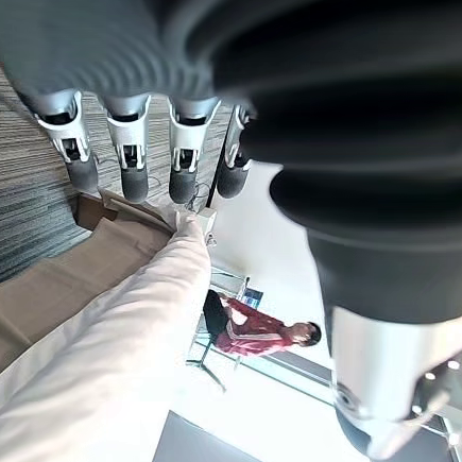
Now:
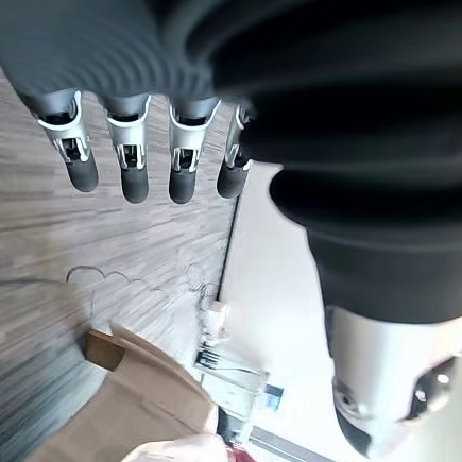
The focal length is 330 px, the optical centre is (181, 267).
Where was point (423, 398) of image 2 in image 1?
on the gripper
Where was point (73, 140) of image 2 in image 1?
on the gripper
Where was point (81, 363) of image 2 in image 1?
[72, 227]
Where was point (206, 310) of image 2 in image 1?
[196, 213]
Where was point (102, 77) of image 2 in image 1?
on the gripper
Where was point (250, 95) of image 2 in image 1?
on the gripper
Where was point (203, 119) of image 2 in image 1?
on the gripper
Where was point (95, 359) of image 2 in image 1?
[85, 224]
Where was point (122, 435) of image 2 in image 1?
[118, 267]
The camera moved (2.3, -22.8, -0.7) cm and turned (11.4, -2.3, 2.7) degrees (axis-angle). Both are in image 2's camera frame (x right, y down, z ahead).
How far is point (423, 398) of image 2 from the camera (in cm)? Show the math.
Match in image 1: it moves with the camera, so can't triangulate
Estimated depth ~ 12.9 cm
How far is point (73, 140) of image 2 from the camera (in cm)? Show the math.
Match in image 1: it moves with the camera, so can't triangulate
Estimated depth ~ 12.7 cm
